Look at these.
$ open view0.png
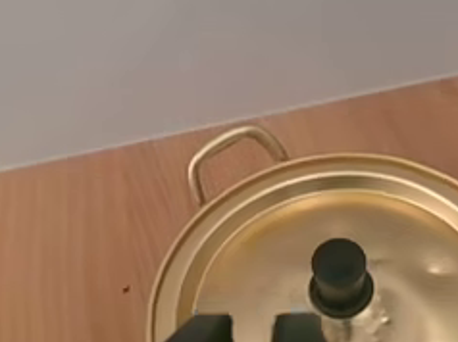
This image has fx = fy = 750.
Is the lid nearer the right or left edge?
Right.
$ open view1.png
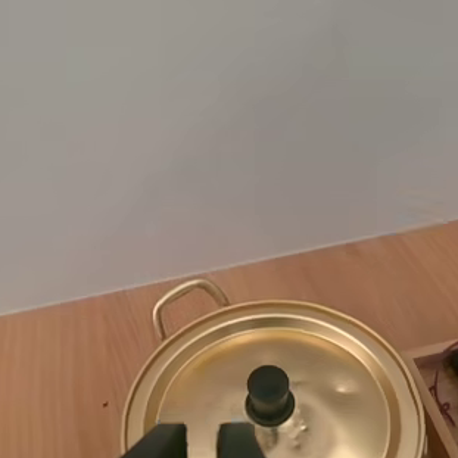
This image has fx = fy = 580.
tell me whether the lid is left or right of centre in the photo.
Right.
